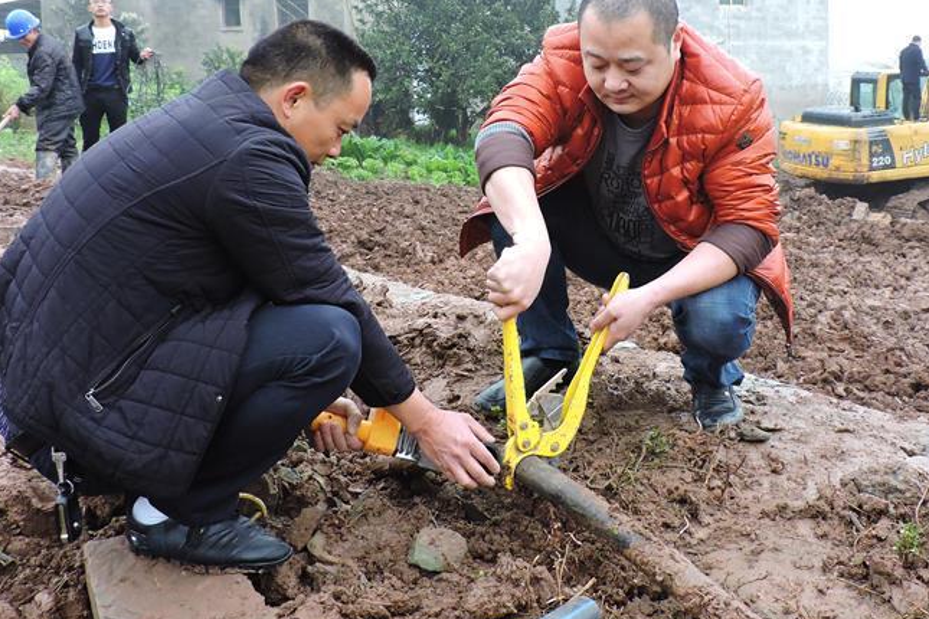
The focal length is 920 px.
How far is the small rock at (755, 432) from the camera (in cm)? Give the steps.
Edge pixels: (735, 427), (773, 436)
Actual span: about 11.6 cm
Apparent span = sqrt((773 - 735)^2 + (436 - 427)^2) = 39 px
Distance from the camera = focal length * actual span / apparent span = 920 * 11.6 / 39 = 273.6 cm
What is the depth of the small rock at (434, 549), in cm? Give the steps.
Edge pixels: (409, 551), (468, 550)
Actual span: about 13.5 cm
Apparent span = sqrt((468 - 409)^2 + (551 - 550)^2) = 59 px
Distance from the camera = focal length * actual span / apparent span = 920 * 13.5 / 59 = 210.5 cm
